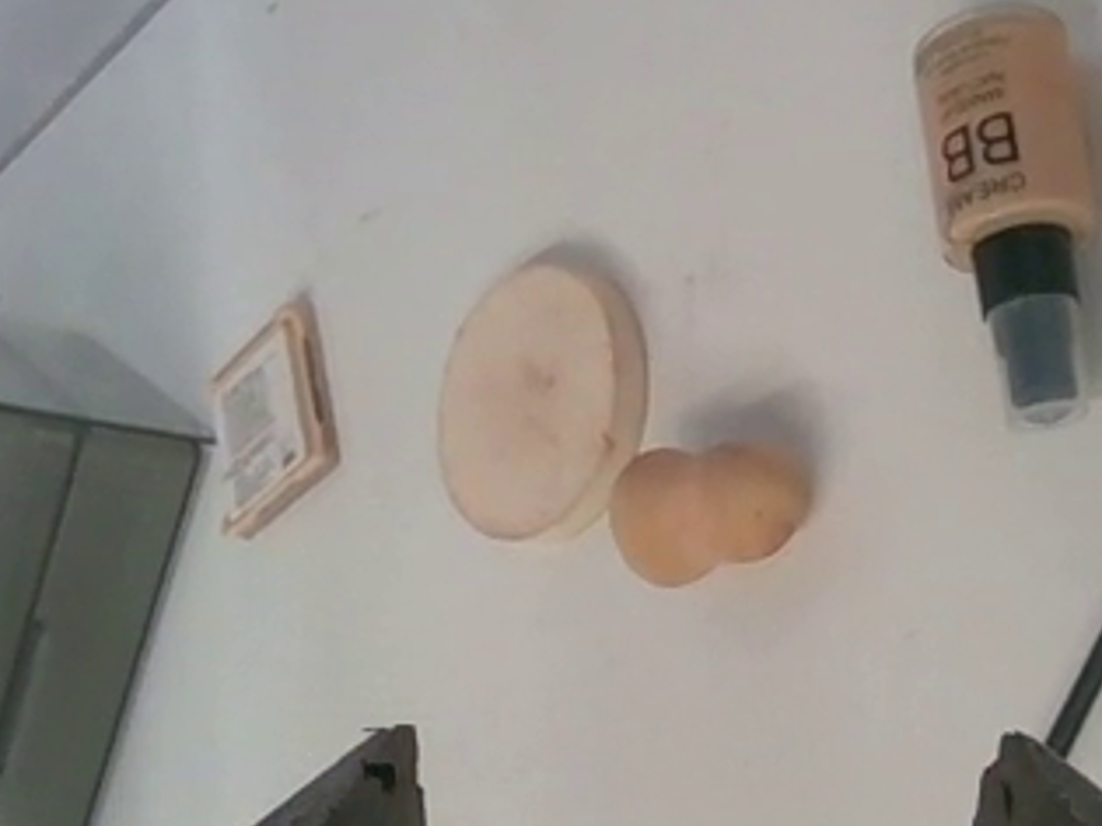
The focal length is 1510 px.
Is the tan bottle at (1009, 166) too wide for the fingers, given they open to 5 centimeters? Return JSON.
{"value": false}

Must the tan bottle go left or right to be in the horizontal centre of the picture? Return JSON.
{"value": "left"}

